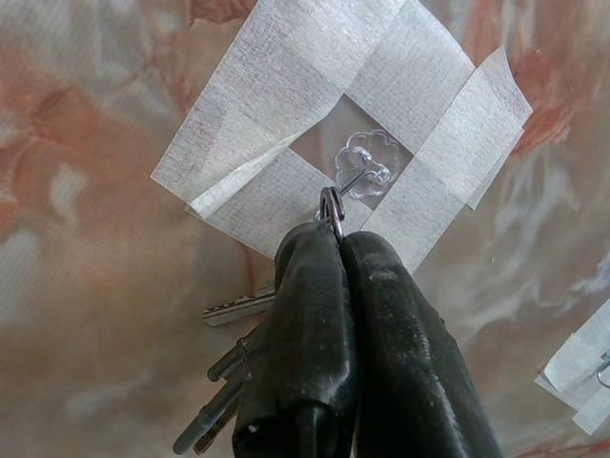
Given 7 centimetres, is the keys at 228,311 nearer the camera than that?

no

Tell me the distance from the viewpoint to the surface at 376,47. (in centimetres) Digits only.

11.9

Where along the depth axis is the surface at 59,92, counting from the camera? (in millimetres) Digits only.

99

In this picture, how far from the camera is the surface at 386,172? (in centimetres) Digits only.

13.4

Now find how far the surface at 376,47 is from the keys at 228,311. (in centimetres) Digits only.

10.1

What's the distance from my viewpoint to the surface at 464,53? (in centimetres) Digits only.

12.8

